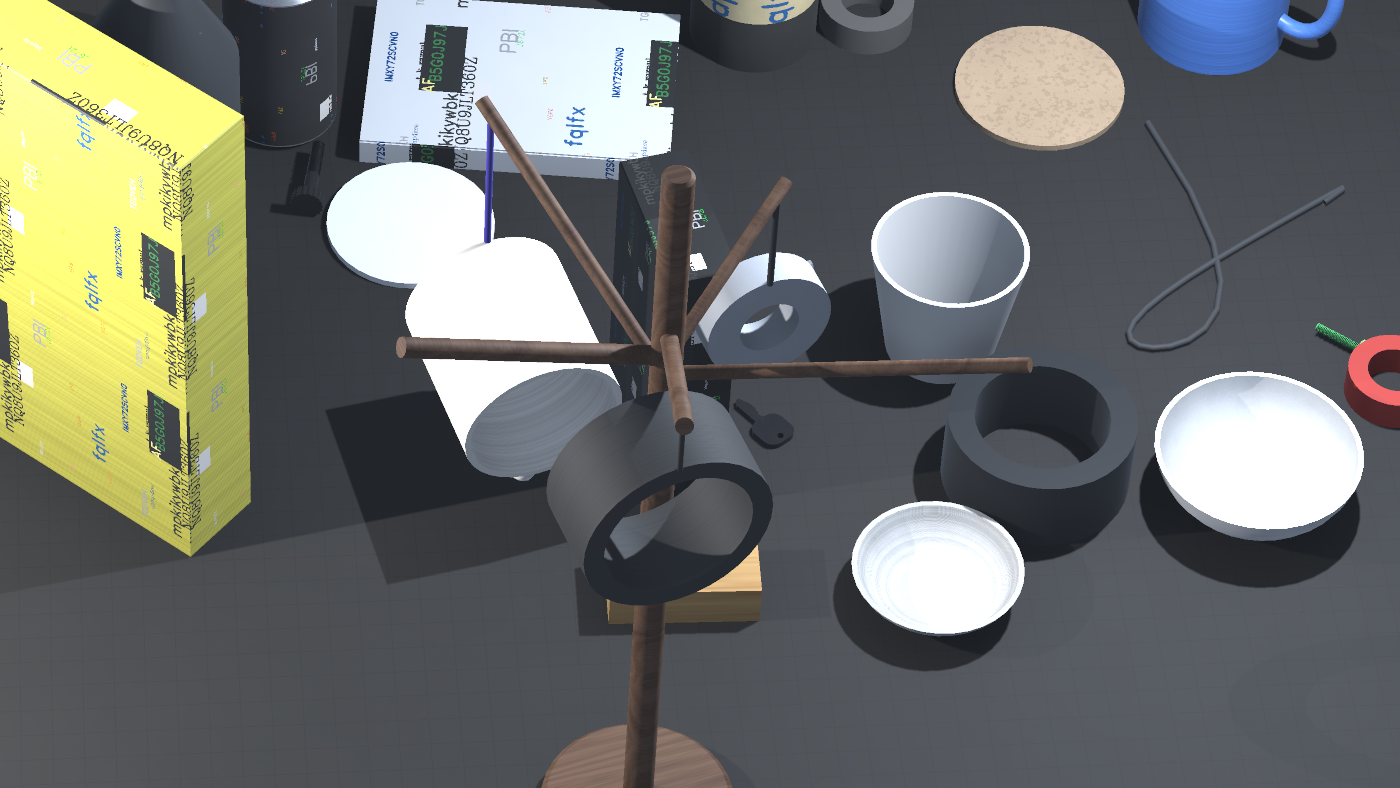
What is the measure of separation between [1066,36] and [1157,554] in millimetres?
405

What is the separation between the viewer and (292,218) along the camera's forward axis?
3211mm

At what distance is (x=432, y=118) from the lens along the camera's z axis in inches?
127.82

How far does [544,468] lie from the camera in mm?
2783

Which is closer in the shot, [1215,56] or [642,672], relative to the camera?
[642,672]

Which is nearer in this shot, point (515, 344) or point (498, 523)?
point (515, 344)

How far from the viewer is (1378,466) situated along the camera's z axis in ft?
10.248

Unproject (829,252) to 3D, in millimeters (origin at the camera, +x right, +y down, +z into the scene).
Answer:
(75, -82, 3214)

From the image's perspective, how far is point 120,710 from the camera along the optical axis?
2.963m

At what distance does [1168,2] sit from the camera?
3.302 meters

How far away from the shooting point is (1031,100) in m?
3.299

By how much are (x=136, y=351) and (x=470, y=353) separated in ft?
1.269

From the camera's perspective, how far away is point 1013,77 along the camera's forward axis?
3.312 meters

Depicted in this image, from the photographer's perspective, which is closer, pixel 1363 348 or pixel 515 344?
pixel 515 344

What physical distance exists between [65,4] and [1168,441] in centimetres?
72.6

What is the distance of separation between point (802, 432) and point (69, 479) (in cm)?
41.0

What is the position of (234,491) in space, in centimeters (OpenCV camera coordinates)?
(-25.5, 5.3, 304.1)
